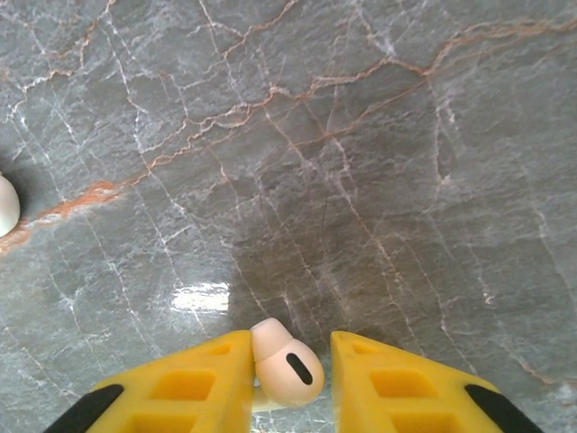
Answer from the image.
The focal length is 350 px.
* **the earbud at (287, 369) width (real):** 0.6 inches
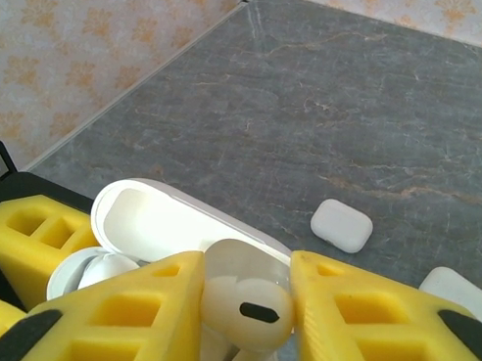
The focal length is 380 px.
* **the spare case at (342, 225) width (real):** 2.3 inches
